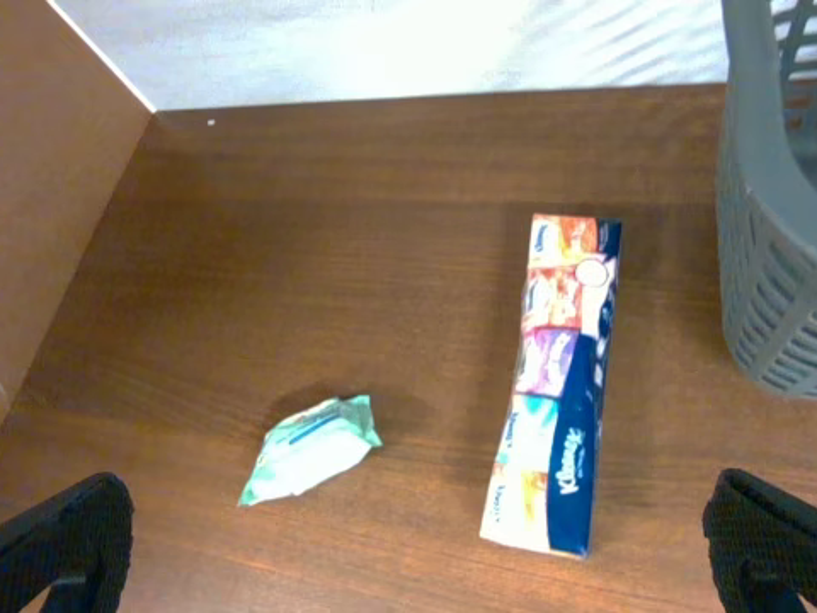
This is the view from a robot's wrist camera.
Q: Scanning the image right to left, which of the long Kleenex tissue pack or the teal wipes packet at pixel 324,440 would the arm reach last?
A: the teal wipes packet
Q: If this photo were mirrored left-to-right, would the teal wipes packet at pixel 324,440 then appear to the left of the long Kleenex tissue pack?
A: no
